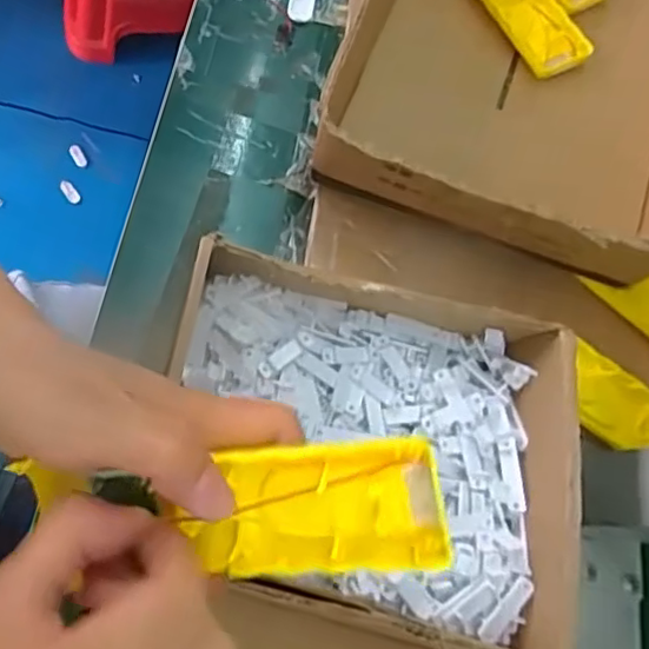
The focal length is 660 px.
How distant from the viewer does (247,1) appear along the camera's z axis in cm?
51.0

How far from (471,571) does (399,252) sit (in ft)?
0.63

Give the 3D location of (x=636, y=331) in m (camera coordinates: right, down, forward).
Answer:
(0.196, -0.002, 0.491)

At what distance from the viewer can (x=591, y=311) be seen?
48.2 cm

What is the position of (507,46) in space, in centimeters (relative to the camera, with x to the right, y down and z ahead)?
(13.6, -21.4, 51.3)

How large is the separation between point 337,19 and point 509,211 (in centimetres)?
23.7

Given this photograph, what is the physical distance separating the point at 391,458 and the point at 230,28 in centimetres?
38.3

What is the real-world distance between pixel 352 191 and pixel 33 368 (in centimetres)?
29.0

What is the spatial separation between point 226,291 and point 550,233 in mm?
187

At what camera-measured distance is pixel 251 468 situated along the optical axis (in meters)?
0.25

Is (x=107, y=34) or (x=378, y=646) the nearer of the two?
(x=378, y=646)

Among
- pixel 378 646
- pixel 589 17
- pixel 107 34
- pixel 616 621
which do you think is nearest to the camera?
pixel 378 646

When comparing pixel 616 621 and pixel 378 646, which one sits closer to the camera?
pixel 378 646

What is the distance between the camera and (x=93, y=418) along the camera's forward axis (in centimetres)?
21.9

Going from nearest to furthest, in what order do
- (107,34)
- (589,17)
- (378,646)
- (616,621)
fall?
(378,646) < (616,621) < (589,17) < (107,34)

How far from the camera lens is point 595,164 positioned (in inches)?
19.89

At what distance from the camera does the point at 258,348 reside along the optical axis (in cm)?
39.4

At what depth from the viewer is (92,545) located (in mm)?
229

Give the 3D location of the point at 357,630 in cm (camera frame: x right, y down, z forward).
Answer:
(1.1, 15.6, 39.5)

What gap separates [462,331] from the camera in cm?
43.1

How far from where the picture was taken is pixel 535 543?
0.39 m

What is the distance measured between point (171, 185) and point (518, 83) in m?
0.27

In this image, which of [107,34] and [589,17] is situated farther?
[107,34]
